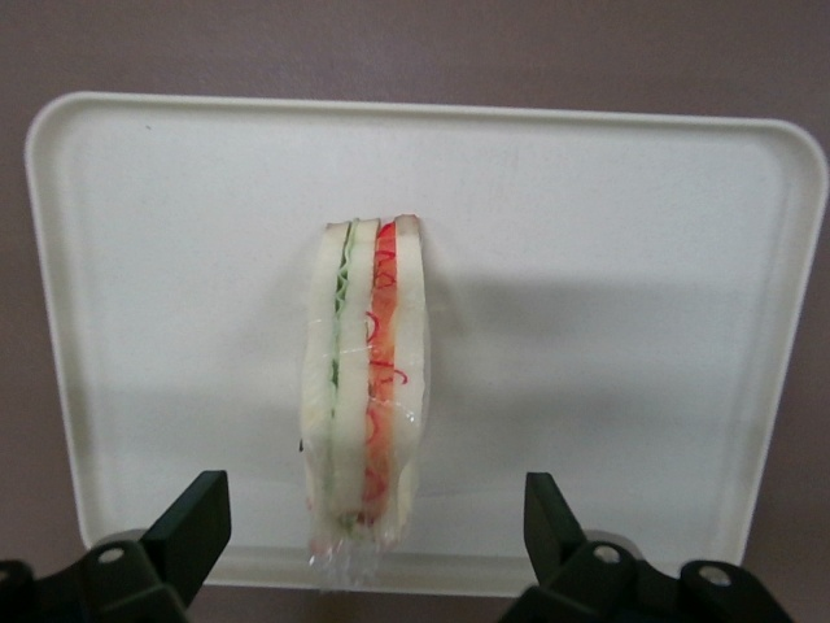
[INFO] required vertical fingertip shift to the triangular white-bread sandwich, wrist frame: up: 2 cm
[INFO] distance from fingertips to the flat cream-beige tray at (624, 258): 17 cm
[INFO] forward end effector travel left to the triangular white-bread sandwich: 4 cm
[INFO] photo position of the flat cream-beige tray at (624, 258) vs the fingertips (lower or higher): higher
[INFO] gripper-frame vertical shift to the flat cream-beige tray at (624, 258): up: 7 cm
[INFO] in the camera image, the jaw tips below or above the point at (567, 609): above
